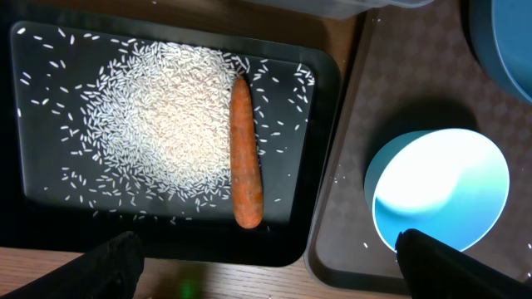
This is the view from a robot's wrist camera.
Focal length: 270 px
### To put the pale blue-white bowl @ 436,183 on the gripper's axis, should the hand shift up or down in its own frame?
Go down.

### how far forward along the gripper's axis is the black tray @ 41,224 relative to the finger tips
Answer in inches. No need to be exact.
Close to 5 inches.

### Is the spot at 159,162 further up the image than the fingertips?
Yes.

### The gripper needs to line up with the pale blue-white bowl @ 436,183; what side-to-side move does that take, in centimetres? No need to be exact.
Something like 17 centimetres to the right.

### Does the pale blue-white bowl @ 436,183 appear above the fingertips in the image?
Yes.

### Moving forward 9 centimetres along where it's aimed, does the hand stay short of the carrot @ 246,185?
Yes

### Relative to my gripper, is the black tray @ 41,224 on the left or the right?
Left for the black tray @ 41,224.

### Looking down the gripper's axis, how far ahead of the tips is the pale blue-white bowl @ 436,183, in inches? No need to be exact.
I'd say 6 inches.

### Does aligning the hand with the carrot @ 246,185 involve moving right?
No

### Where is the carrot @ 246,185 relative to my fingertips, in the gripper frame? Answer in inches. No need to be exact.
The hand-frame displacement from the fingertips to the carrot @ 246,185 is 1 inch to the left, 2 inches down and 5 inches forward.

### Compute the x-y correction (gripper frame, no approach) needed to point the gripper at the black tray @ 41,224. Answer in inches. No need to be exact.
It's 8 inches to the left and 4 inches down.

